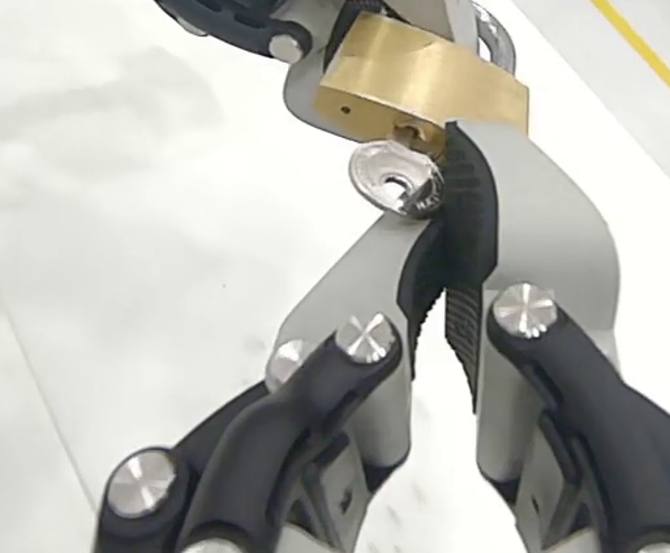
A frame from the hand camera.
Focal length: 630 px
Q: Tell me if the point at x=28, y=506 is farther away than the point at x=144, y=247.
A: no
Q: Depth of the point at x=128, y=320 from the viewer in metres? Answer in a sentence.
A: It's 0.268 meters away.
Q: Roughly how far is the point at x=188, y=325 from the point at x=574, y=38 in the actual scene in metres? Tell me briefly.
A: About 1.857 meters.
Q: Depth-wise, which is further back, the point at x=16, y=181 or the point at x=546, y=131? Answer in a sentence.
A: That would be the point at x=546, y=131.
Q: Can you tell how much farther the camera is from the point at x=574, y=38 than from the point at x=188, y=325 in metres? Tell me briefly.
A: Just about 1.490 meters.
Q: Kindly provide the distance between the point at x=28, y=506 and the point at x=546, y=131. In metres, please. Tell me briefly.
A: Straight line: 0.352 meters.
